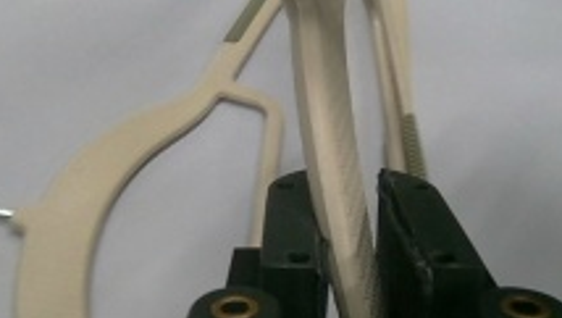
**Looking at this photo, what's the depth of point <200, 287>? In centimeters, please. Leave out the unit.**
16.9

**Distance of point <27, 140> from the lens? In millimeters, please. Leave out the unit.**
183

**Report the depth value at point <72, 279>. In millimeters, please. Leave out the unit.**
157

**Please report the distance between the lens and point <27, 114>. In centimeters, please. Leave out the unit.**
19.0

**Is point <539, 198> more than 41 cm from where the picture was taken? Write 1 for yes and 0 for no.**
0

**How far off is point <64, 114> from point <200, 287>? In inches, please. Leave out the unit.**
3.0

